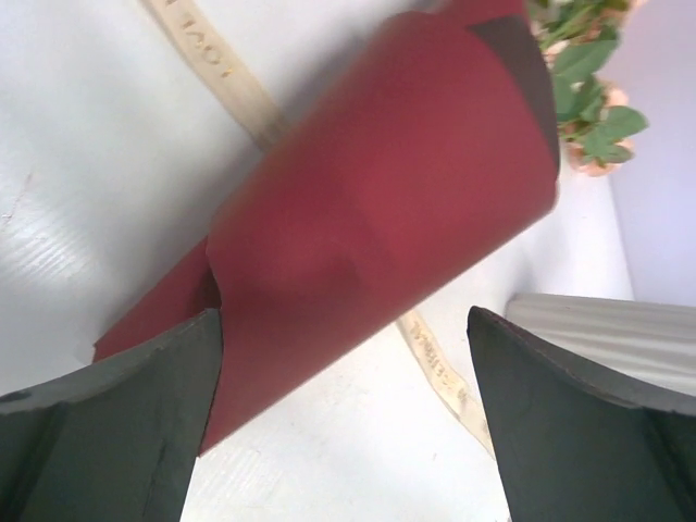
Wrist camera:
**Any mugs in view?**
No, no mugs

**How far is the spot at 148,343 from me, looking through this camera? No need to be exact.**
Approximately 0.11 metres.

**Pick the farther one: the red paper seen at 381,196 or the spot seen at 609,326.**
Looks like the spot seen at 609,326.

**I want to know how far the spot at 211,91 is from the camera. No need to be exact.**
Approximately 0.21 metres.

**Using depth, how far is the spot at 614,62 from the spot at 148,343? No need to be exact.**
~0.65 metres

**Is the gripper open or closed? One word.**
Open

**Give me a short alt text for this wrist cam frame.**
Rolled dark red sheet on a white surface near flowers

